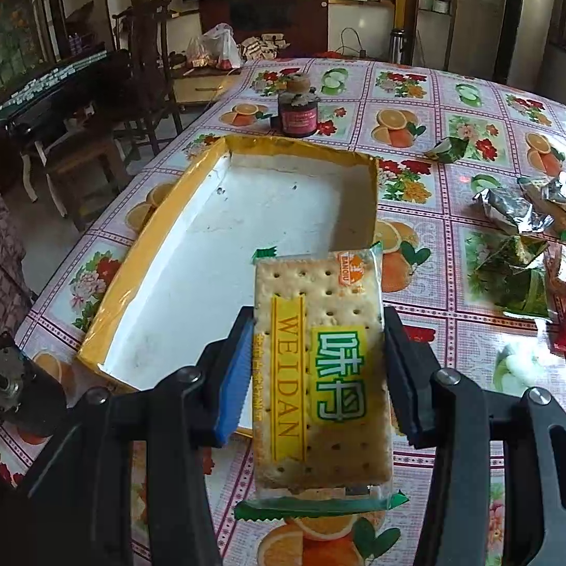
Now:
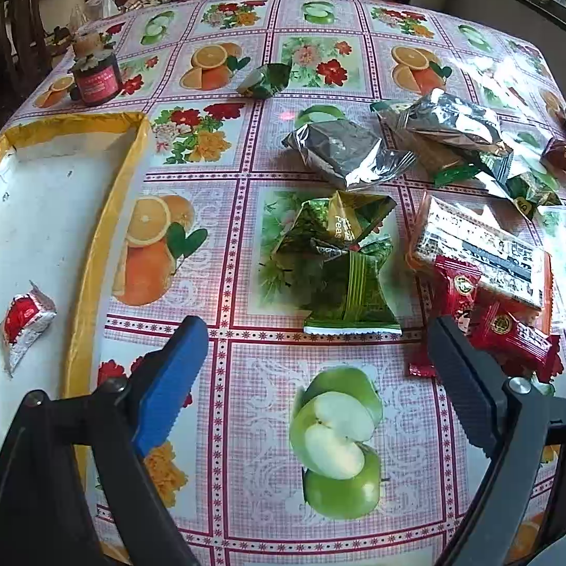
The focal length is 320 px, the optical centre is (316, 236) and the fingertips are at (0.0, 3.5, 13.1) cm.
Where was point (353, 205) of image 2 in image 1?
[526, 243]
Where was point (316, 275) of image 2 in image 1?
[501, 286]
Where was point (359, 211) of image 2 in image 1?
[530, 247]
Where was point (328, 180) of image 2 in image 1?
[502, 228]
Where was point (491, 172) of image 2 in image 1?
out of view
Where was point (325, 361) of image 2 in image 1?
[510, 337]
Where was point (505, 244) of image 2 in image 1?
out of view
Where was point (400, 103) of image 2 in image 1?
[537, 180]
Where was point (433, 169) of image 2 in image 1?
[560, 229]
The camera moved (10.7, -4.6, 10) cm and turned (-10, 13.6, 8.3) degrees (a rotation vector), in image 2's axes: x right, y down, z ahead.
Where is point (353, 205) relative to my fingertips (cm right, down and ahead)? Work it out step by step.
Match in image 1: (526, 243)
Lens distortion: too large to triangulate
Depth ≈ 18.5 cm
Right of the camera = (x - centre x) · depth / focal length = (353 - 316) · 18.5 / 320 = 2.1 cm
Down from the camera = (y - centre y) · depth / focal length = (205 - 236) · 18.5 / 320 = -1.8 cm
From the fingertips = (right, down, depth) - fingertips = (2.1, -1.8, 18.5) - (0.0, 3.5, 13.1) = (2.1, -5.3, 5.4) cm
Between the fingers? no
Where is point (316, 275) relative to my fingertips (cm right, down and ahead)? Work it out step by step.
Match in image 1: (501, 286)
Lens distortion: too large to triangulate
Depth ≈ 19.2 cm
Right of the camera = (x - centre x) · depth / focal length = (316 - 316) · 19.2 / 320 = 0.0 cm
Down from the camera = (y - centre y) · depth / focal length = (275 - 236) · 19.2 / 320 = 2.3 cm
From the fingertips = (right, down, depth) - fingertips = (0.0, 2.3, 19.2) - (0.0, 3.5, 13.1) = (0.0, -1.2, 6.1) cm
Between the fingers? no
